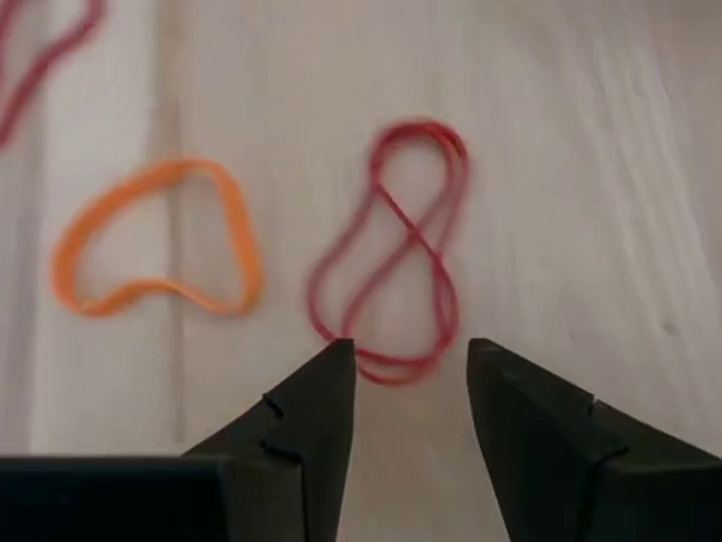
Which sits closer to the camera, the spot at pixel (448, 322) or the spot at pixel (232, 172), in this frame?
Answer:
spot at pixel (448, 322)
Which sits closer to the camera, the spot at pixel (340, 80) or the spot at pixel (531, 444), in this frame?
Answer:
spot at pixel (531, 444)
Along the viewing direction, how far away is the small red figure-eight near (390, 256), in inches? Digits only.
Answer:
5.3
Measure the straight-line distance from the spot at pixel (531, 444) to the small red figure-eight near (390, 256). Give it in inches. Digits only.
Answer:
2.8
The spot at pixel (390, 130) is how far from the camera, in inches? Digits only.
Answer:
5.7
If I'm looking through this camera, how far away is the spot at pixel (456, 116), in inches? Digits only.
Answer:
5.6
